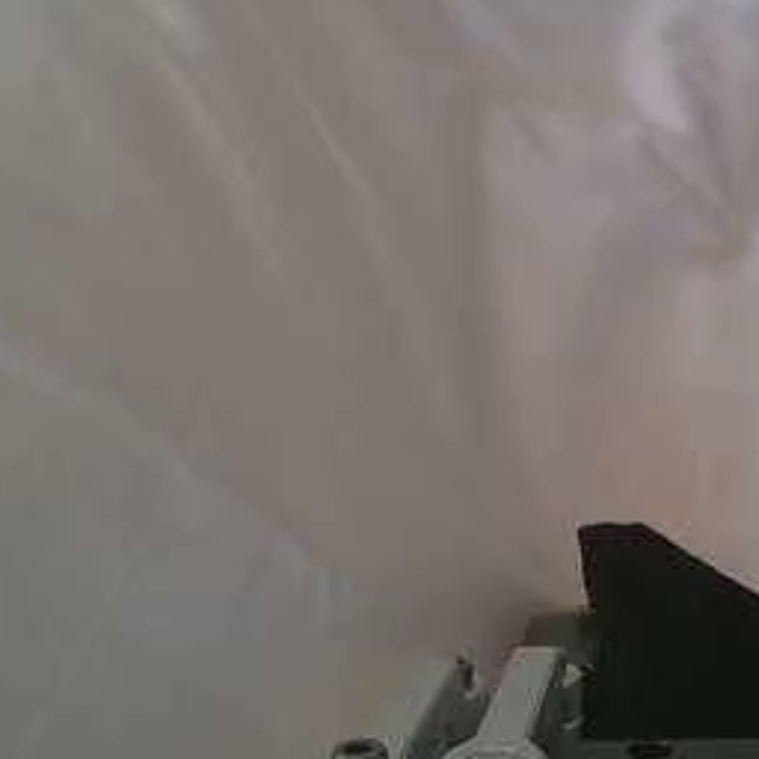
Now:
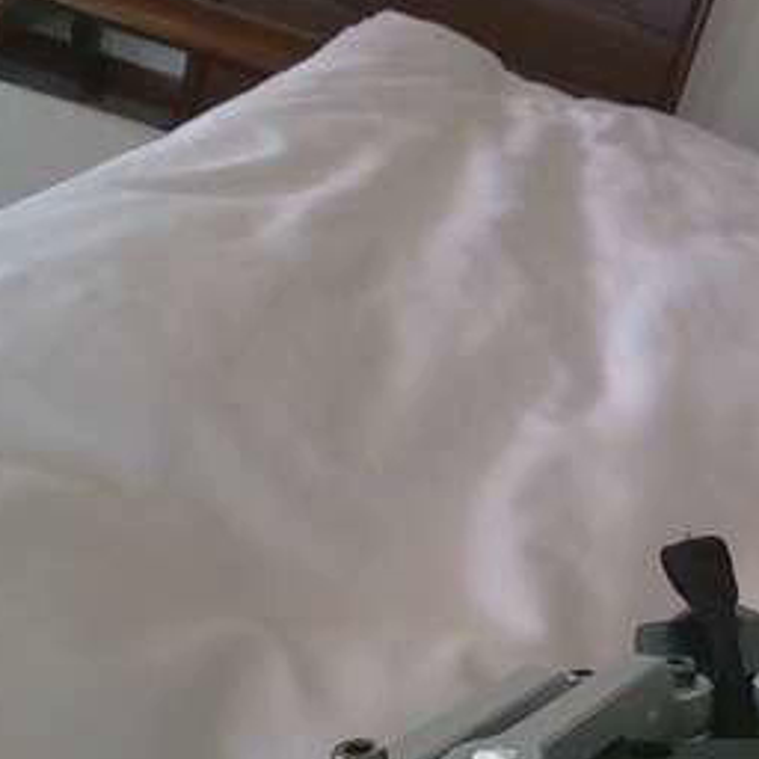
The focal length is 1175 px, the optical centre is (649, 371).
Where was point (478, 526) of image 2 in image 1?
[631, 58]
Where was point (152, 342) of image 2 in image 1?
out of view
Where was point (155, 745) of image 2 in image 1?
[444, 142]
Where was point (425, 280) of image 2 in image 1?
out of view
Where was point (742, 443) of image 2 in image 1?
out of view
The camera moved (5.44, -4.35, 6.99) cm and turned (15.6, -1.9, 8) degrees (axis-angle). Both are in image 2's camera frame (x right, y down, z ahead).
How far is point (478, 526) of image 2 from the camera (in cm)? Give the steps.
Match in image 1: (631, 58)
Lens distortion: small
Corrected for the turn = (631, 58) rotated by (-15.6, 1.9, -8) degrees = (650, 387)
Shift in x = 650 − 478 = 172 px
Pixels from centre = 650 − 649 = 1 px
Depth = (focal length × move right − pixels from centre × move ahead) / shift = (1175 × 5.44 − 1 × 6.99) / 172 = (6392 − 6.99) / 172 = 6385.01 / 172 = 37.1 cm
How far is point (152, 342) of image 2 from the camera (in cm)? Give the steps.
Match in image 1: out of view, so can't triangulate
Estimated depth ≈ 36.4 cm
